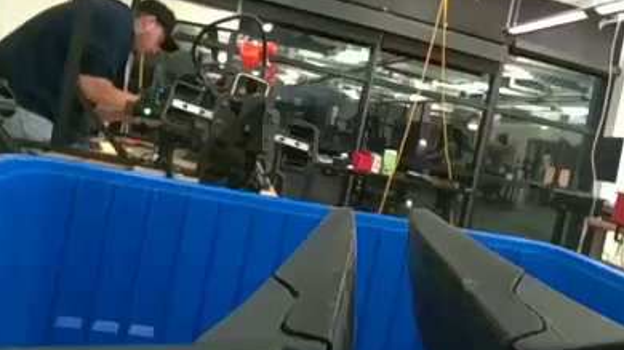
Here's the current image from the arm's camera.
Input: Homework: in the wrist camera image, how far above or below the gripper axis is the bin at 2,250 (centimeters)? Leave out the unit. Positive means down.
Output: +17.5
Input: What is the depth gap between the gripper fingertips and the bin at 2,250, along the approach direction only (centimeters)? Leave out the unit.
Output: 26.3
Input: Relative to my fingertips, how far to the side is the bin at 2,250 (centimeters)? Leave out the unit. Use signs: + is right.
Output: -28.7
